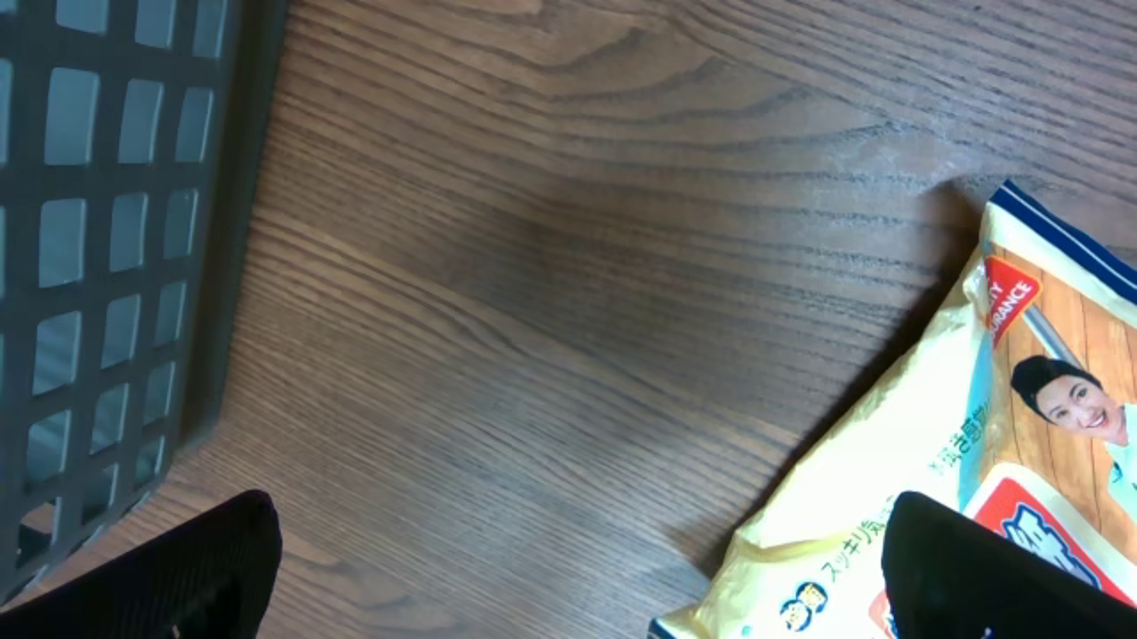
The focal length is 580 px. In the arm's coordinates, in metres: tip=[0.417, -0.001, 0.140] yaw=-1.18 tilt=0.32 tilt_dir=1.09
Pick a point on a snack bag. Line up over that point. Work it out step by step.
Snack bag: pixel (992, 425)
Where the gripper would land: (643, 330)
Gap right in the picture ≈ 0.115 m
Gap up in the picture ≈ -0.016 m
Picture right, in the arm's axes = (cos(yaw), sin(yaw)) = (cos(-1.18), sin(-1.18)) = (0.381, -0.925)
Picture up, in the arm's axes = (-sin(yaw), cos(yaw)) = (0.925, 0.381)
Move = gap right × picture right + gap up × picture up = 0.115 × (0.381, -0.925) + (-0.016) × (0.925, 0.381) = (0.029, -0.112) m
Target = tip + move = (0.417, -0.001) + (0.029, -0.112) = (0.446, -0.113) m
Distance to move = √(0.029² + (-0.112)²) = 0.116 m
Lined up already (within 0.02 m)? 0.116 ≥ 0.02, so no
